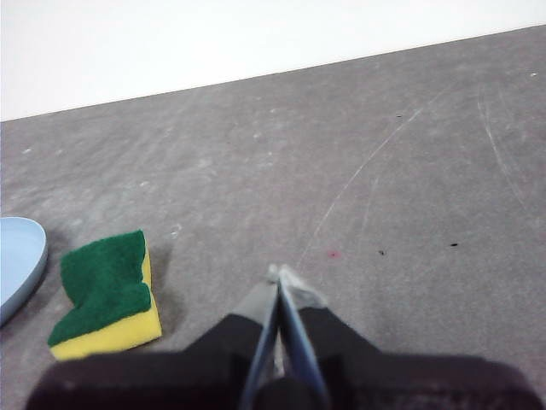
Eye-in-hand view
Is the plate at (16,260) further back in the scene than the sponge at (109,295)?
yes
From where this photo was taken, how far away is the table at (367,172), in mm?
approximately 397 mm
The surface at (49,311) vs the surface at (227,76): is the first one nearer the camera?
yes
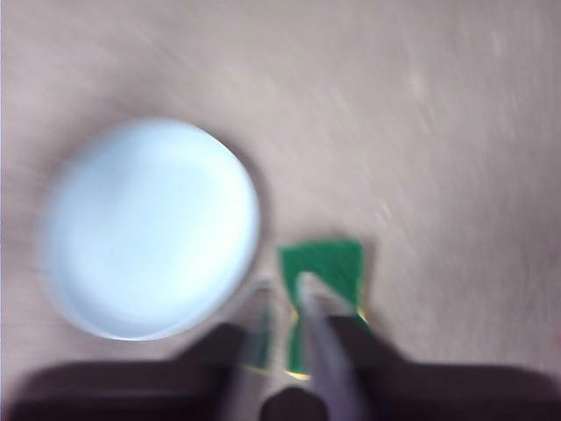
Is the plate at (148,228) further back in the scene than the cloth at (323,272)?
yes
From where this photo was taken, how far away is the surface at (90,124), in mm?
approximately 436 mm
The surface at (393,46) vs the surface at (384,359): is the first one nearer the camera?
no
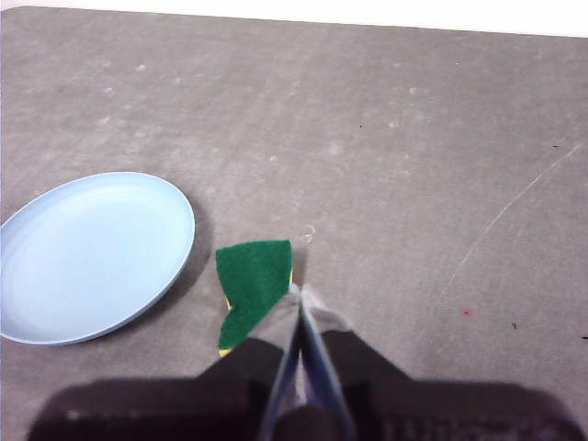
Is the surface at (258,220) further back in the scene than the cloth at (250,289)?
yes
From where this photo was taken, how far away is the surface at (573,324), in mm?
approximately 337 mm
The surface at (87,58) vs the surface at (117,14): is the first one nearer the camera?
yes
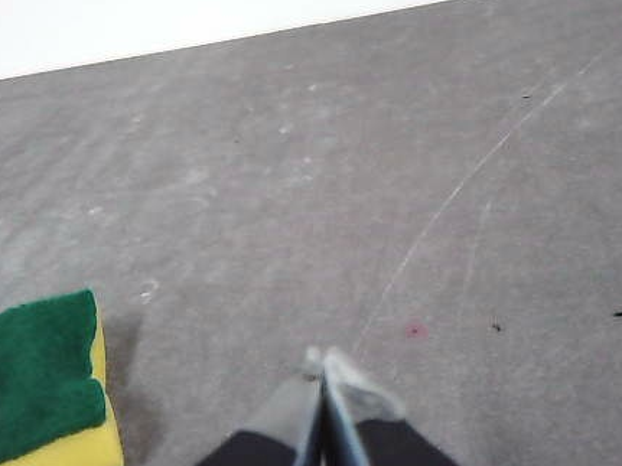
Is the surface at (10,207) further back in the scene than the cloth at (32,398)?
yes
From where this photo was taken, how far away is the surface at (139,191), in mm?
approximately 488 mm
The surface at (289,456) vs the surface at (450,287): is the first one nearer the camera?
yes
